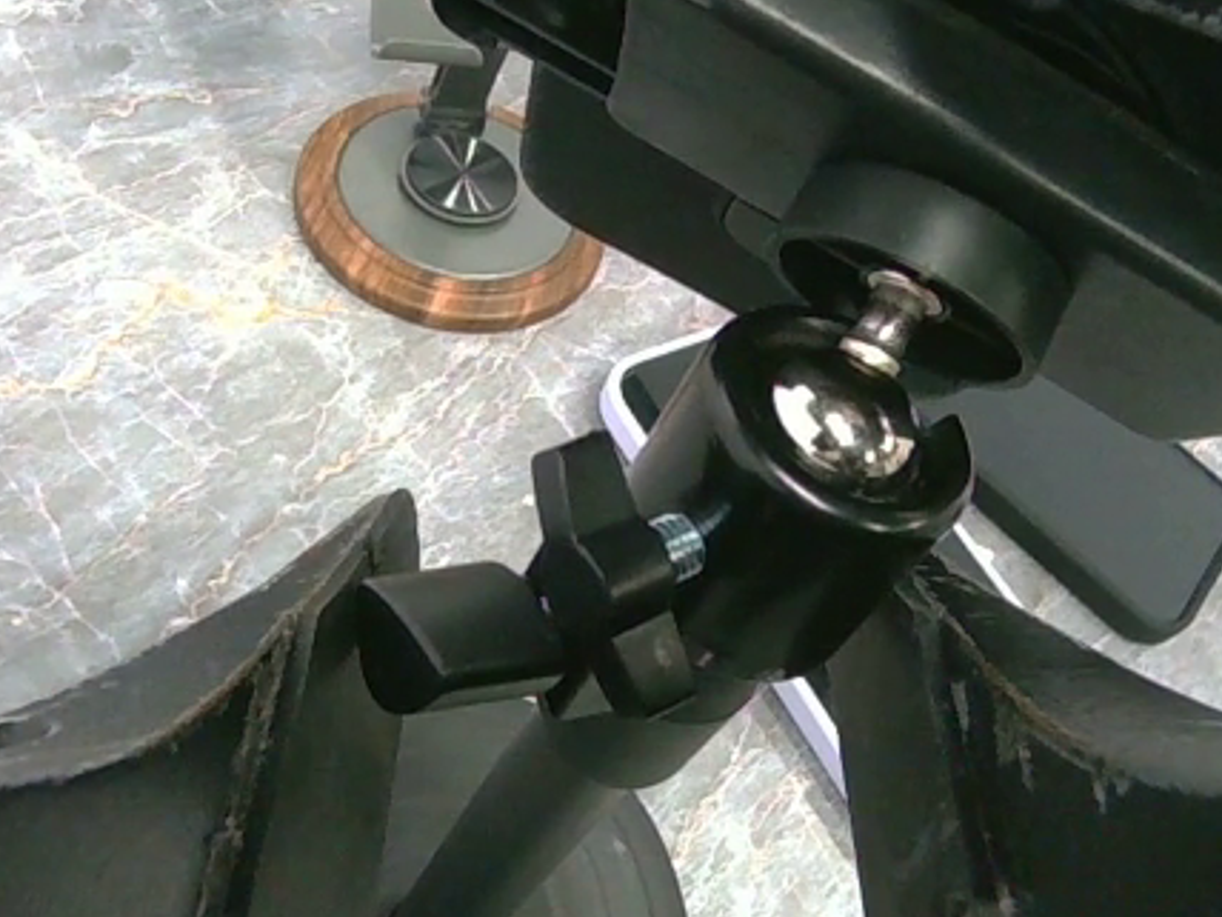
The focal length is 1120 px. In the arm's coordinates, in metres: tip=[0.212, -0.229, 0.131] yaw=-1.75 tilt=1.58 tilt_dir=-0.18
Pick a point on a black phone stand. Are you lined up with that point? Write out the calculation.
Black phone stand: at (837, 449)
Going straight down, the gripper lands at: (626, 523)
Error right in the image ≈ 0.002 m
Error up in the image ≈ -0.025 m (measured in the arm's xy plane; from this camera angle, the point appears above the landing spot)
Image right, in the arm's axes = (cos(yaw), sin(yaw)) = (cos(-1.75), sin(-1.75)) = (-0.178, -0.984)
Image up, in the arm's axes = (-sin(yaw), cos(yaw)) = (0.984, -0.178)
Move = error right * image right + error up * image up = 0.002 * (-0.178, -0.984) + (-0.025) * (0.984, -0.178) = (-0.025, 0.002) m
Goal = tip + move = (0.212, -0.229) + (-0.025, 0.002) = (0.187, -0.227) m
Distance to move = sqrt((-0.025)^2 + 0.002^2) = 0.025 m
Lined up (within 0.02 m)? 0.025 >= 0.02, so no
